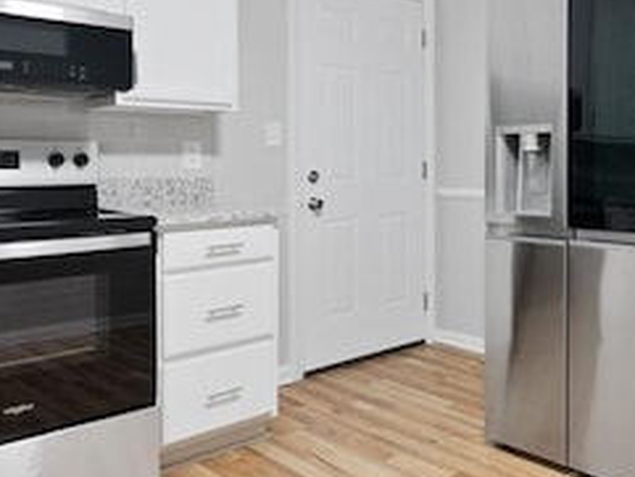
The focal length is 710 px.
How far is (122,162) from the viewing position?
3.28 metres

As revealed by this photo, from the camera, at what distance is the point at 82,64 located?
275cm

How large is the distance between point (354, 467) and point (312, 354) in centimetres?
122

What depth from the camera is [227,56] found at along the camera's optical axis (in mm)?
3151

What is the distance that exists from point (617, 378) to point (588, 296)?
29 centimetres

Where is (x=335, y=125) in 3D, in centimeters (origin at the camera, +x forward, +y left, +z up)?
(395, -12, 62)

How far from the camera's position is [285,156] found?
3797 mm

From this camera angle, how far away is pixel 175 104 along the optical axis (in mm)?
3064

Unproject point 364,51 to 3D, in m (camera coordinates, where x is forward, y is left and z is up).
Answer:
(4.00, -0.28, 1.06)

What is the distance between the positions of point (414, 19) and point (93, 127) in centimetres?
193

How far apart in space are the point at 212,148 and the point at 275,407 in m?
1.21

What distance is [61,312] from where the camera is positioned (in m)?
2.61

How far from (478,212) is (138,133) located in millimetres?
1826

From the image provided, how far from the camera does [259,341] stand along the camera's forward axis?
305 cm

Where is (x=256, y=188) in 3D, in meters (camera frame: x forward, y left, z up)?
(3.72, 0.25, 0.26)

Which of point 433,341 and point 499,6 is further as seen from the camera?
point 433,341

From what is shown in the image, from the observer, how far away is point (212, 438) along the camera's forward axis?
3.03 metres

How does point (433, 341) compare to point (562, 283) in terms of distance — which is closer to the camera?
point (562, 283)

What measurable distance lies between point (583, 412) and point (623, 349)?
0.30 metres

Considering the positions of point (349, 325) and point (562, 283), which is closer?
point (562, 283)

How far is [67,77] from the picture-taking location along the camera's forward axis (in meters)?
2.72
